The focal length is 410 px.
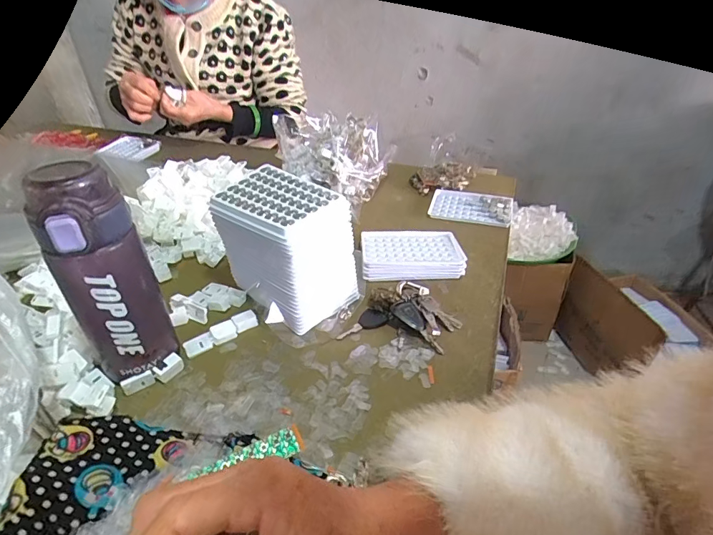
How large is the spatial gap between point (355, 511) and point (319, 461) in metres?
0.13

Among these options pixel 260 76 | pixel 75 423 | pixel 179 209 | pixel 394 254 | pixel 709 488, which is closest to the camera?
pixel 709 488

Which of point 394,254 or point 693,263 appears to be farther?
point 693,263

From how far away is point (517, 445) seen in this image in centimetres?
25.6

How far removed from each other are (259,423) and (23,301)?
33.9 centimetres

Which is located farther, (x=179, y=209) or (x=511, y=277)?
(x=511, y=277)

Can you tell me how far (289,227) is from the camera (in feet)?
1.28

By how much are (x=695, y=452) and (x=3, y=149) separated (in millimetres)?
966

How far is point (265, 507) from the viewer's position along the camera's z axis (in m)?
0.18

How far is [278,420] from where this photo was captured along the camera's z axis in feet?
1.19

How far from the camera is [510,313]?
105.6cm

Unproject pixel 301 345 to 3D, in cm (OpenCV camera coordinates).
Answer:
(-5.9, 8.2, 43.9)

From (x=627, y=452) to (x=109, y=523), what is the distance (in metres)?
0.35

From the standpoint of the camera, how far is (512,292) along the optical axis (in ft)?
4.11

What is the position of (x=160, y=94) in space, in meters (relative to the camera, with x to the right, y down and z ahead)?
(-0.415, -0.368, 0.878)

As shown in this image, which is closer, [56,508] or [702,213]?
[56,508]

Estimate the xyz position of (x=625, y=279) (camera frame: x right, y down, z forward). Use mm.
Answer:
(930, 41, 1433)

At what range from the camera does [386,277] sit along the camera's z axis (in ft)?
1.72

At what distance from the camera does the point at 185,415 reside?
369 mm

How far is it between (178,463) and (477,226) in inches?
19.90

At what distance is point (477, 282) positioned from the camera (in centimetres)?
52.1

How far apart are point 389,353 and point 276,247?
15.6 cm

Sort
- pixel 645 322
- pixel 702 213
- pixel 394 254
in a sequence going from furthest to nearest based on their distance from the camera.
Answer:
pixel 702 213
pixel 645 322
pixel 394 254
